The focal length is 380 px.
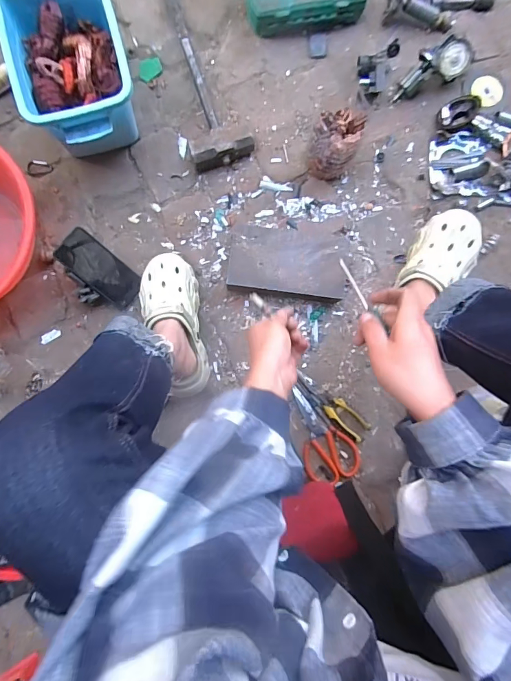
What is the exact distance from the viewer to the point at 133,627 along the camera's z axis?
0.859ft

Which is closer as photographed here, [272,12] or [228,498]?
[228,498]

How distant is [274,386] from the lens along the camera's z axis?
413 mm

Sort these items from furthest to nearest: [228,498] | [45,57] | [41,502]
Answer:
[45,57] > [228,498] > [41,502]

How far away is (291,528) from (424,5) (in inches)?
39.16

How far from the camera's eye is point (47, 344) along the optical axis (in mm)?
749

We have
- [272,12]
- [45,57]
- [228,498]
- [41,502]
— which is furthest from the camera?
[272,12]

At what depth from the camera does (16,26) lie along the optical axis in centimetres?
62.8

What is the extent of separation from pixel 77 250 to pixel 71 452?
510mm

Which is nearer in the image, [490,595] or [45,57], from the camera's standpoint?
[490,595]

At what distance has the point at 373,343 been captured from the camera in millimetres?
374

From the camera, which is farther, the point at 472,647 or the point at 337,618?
the point at 337,618

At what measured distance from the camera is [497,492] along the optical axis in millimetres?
297

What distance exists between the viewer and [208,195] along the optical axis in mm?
772

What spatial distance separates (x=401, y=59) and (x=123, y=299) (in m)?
0.743

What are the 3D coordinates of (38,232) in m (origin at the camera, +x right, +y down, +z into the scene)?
(-0.441, -0.219, 0.759)

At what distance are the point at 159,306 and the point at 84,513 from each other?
17.60 inches

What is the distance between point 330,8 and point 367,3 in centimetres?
9.5

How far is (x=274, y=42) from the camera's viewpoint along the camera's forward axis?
30.64 inches

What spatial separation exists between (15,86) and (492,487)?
2.755 feet

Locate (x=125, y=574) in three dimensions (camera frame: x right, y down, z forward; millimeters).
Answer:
(-95, 169, 278)

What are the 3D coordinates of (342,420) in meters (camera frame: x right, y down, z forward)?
(0.169, 0.157, 0.764)

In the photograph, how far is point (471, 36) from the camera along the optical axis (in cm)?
77.5
